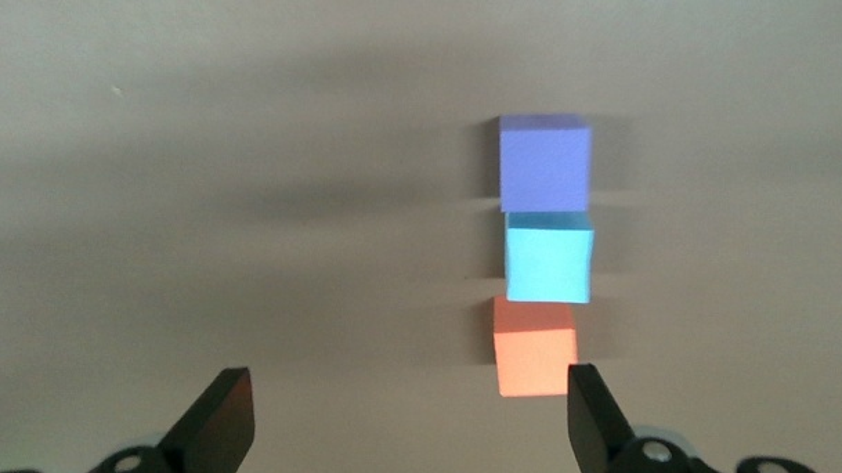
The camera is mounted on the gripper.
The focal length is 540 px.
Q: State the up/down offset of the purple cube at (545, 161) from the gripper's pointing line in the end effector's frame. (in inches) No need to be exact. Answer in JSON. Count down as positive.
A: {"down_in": -2}
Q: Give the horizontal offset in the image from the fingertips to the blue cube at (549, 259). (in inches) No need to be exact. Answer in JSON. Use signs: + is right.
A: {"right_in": 3}
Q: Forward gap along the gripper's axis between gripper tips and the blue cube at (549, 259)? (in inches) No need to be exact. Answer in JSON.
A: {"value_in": 9}
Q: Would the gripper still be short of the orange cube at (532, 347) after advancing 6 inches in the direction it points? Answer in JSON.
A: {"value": true}
